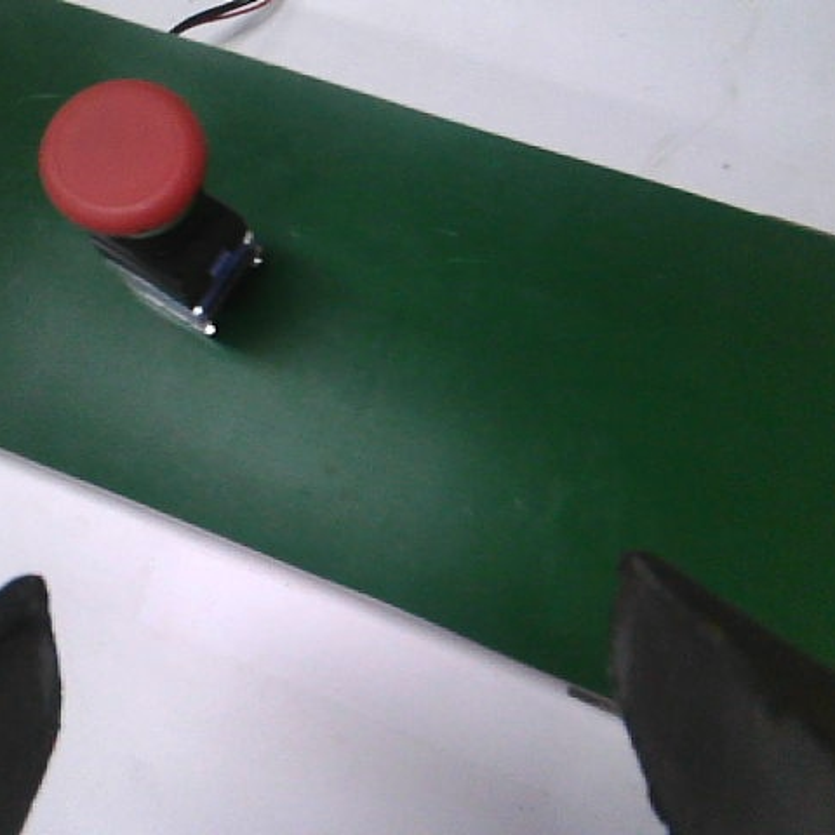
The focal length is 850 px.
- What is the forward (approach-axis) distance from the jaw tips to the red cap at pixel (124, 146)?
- About 4 in, forward only.
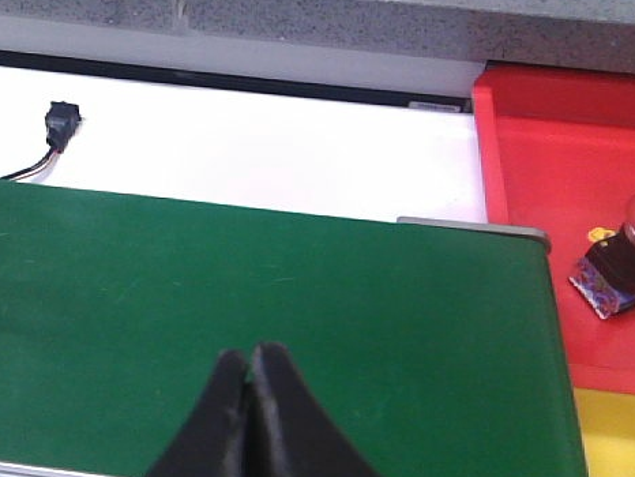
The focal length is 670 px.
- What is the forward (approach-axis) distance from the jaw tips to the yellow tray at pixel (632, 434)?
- About 8 in, forward only.
